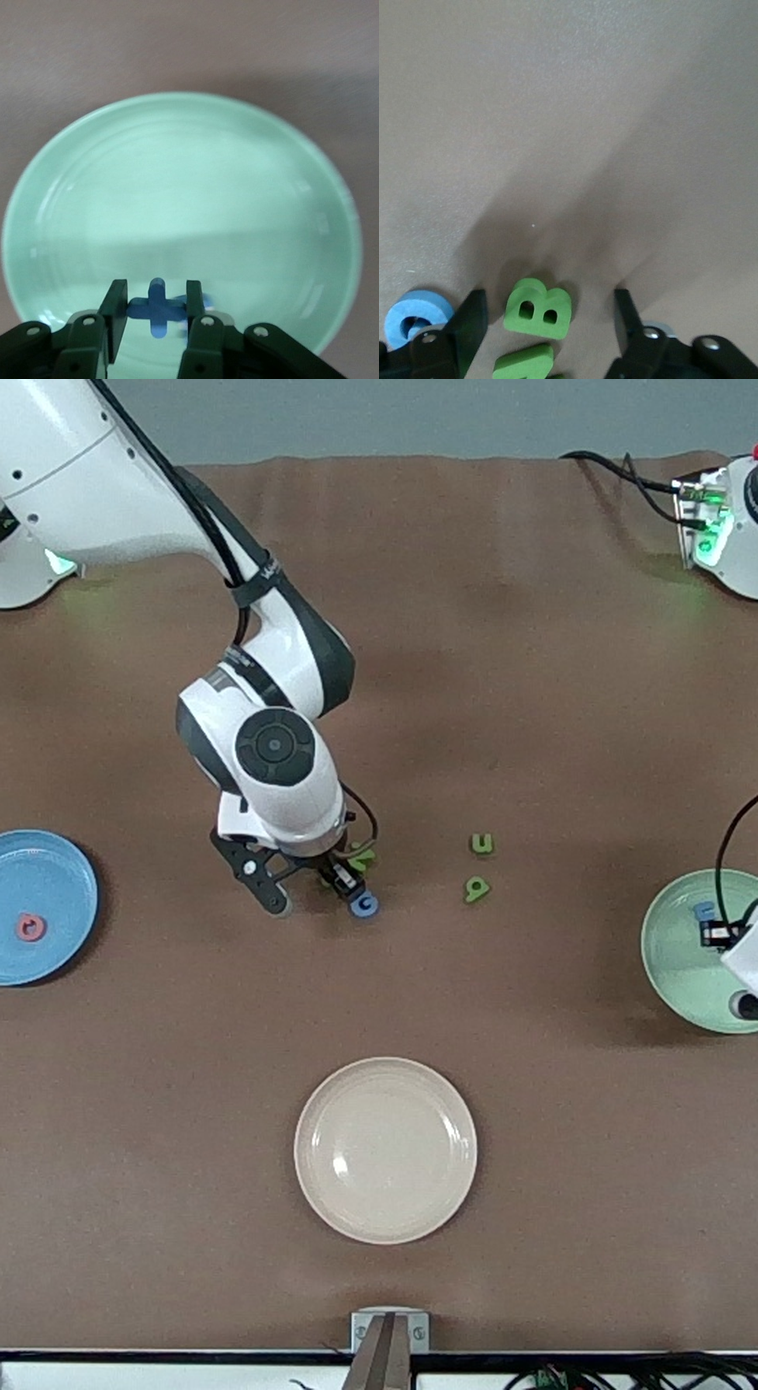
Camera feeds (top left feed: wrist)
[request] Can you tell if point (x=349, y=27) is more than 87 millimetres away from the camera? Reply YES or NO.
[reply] YES
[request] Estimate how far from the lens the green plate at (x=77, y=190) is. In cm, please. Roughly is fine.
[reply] 18 centimetres
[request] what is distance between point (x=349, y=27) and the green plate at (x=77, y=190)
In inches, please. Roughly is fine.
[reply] 7 inches
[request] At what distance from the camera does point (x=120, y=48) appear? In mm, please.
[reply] 162 millimetres
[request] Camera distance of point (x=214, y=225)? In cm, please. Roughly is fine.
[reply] 19 centimetres
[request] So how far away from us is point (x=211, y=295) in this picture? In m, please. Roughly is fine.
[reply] 0.20 metres
